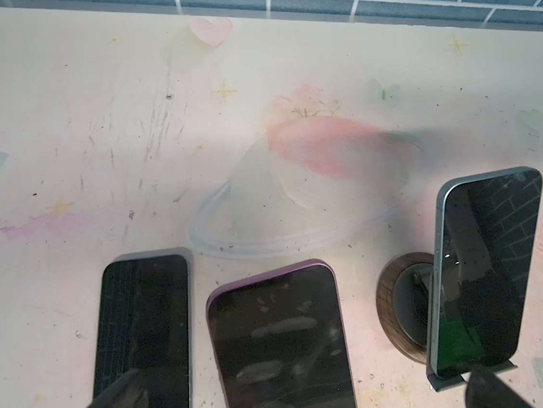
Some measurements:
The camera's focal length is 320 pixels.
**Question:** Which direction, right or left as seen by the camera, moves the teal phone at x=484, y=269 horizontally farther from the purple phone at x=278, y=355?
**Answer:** Right.

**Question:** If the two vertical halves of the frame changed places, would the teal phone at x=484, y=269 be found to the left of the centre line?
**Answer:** Yes.

